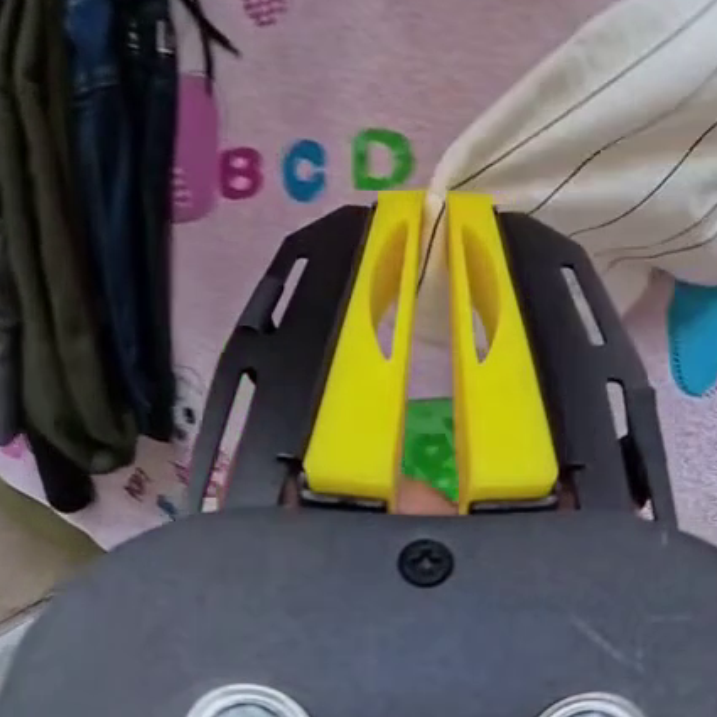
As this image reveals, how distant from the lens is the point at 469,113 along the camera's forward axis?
0.764 ft

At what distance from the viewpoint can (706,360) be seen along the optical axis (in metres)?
0.241

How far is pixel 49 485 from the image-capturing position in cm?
44.5

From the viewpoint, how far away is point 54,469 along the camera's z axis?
43.8cm

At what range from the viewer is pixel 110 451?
0.369 metres

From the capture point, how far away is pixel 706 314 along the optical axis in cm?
23.4
